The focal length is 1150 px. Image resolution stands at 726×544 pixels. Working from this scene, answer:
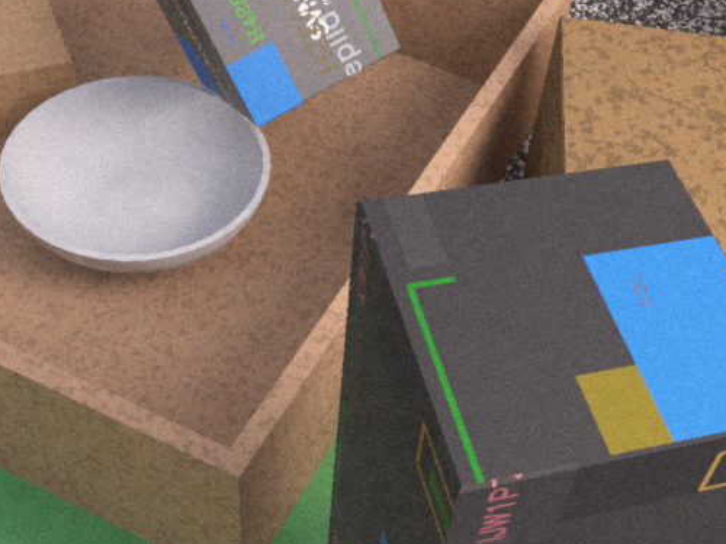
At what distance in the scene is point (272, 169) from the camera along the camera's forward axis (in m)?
0.54

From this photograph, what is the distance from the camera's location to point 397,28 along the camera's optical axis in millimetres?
590

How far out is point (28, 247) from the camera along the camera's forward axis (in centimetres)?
49.8

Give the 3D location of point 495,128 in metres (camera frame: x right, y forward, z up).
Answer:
(0.057, 0.494, 0.062)

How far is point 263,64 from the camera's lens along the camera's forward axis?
0.44 metres

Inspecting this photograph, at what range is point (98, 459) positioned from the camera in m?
0.39

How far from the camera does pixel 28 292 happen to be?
482 millimetres

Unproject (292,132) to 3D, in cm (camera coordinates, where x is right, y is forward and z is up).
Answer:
(-3.3, 55.5, 6.6)

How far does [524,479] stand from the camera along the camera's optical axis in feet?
0.65

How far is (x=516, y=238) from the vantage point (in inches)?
9.23

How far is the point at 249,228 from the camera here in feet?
1.68
